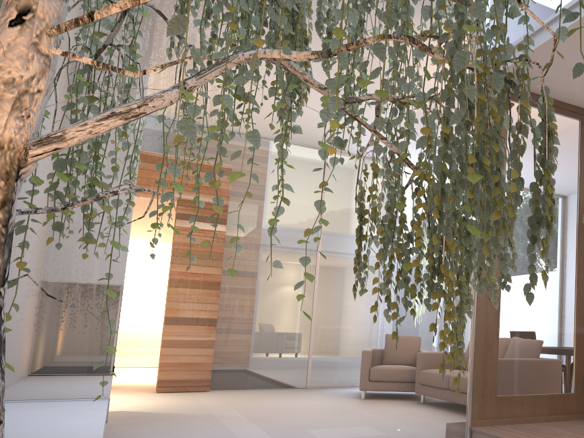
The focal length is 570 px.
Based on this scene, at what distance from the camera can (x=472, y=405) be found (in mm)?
3564

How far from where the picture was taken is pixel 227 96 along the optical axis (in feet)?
3.13

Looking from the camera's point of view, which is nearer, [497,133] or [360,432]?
[497,133]

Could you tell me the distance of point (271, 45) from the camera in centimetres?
192

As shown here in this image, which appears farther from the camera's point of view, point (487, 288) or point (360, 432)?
point (360, 432)

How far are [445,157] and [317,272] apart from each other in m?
2.48

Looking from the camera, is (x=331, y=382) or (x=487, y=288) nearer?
(x=487, y=288)

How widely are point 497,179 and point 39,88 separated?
2.40ft

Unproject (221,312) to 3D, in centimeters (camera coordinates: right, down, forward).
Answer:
(-36, 51, 330)

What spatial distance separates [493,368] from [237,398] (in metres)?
1.67

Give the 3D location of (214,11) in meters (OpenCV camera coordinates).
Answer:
(-0.17, -0.47, 1.46)

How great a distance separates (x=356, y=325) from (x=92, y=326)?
135 centimetres

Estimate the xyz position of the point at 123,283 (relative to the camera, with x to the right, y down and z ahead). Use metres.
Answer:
(-0.81, 0.33, 3.22)

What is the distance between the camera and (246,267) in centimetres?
338

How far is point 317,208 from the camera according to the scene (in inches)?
60.9

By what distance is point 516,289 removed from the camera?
3.80m

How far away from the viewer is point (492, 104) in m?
1.00

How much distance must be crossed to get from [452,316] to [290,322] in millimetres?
2137

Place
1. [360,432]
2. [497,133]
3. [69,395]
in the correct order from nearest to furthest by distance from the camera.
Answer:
1. [497,133]
2. [69,395]
3. [360,432]

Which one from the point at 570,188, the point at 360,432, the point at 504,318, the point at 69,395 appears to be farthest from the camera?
the point at 570,188

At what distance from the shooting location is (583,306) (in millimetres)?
3922

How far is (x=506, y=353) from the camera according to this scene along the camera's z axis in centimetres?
370

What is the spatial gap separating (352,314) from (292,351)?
0.41 meters
